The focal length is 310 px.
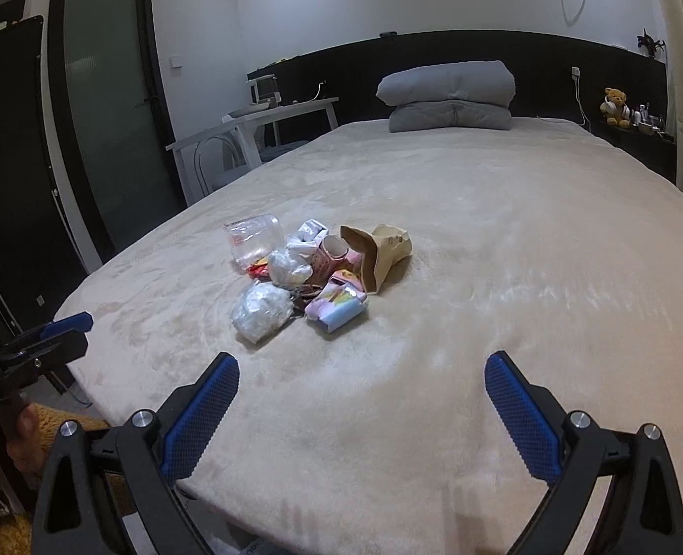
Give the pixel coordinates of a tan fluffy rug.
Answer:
(51, 419)

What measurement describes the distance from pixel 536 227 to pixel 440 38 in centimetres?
171.5

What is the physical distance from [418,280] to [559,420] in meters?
0.258

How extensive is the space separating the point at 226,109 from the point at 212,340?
2.040 metres

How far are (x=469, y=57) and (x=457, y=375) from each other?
1907 mm

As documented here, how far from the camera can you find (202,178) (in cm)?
151.8

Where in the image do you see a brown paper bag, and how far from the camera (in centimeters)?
(380,254), 29.2 centimeters

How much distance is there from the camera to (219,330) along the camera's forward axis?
0.316m

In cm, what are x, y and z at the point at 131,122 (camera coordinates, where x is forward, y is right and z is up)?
(116.5, -113.5, 80.7)

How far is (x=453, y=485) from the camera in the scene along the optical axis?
151 mm

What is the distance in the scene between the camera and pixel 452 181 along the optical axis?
558 mm

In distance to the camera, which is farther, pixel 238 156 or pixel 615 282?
pixel 238 156

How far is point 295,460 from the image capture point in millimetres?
192

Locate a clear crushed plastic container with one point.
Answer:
(253, 241)

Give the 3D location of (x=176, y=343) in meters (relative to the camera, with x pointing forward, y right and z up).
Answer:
(0.311, -0.193, -0.077)

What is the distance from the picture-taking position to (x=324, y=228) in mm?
354

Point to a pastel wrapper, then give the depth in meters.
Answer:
(337, 308), 0.263 meters

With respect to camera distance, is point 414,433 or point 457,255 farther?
point 457,255

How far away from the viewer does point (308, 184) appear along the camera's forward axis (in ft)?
2.368

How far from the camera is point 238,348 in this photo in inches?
11.34

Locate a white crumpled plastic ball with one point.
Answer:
(261,313)

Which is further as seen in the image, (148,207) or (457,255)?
(148,207)
